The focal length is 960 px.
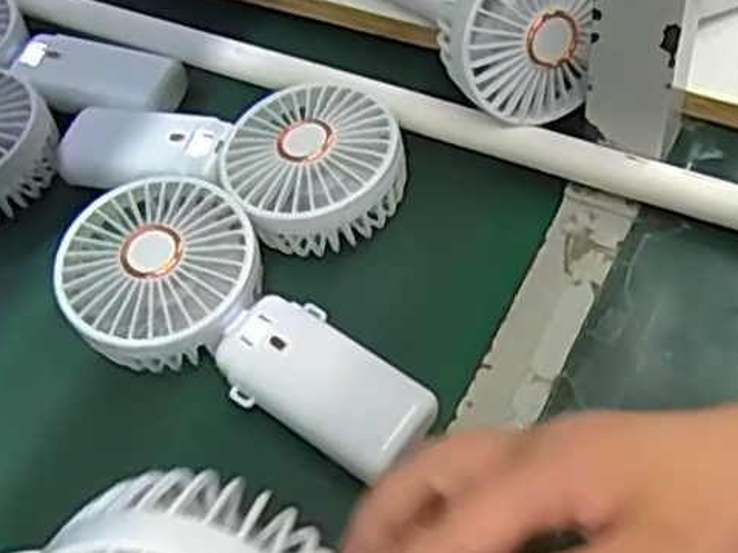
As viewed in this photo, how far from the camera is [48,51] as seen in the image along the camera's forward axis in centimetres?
53.8

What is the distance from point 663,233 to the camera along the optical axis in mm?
438

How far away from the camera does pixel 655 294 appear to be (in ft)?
1.370

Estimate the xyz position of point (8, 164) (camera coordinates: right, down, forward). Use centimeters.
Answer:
(-18.1, -5.7, 49.0)

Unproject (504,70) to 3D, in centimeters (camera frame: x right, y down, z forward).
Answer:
(6.3, -9.6, 43.9)

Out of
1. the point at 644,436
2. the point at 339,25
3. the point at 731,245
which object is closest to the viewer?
the point at 644,436

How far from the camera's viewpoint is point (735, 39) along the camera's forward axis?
475 mm

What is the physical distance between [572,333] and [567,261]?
39 mm

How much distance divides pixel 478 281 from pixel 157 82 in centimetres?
21.6

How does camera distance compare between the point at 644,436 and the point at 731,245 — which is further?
the point at 731,245

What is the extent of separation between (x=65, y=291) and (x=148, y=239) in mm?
42

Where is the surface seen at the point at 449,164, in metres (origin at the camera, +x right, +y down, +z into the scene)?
(0.041, -0.057, 0.482)

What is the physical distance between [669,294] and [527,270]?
2.60 inches

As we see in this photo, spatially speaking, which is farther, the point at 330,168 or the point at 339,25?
the point at 339,25

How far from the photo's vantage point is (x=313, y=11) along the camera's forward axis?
54.6 cm

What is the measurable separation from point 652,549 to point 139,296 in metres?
0.254

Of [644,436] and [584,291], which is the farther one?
[584,291]

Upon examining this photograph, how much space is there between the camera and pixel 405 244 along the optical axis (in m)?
0.465

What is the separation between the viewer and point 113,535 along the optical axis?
9.67 inches

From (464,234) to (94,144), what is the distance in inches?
7.88

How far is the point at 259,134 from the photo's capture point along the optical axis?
467mm

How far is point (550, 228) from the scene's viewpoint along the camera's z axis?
0.457m

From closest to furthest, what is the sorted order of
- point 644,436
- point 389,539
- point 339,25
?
point 644,436, point 389,539, point 339,25
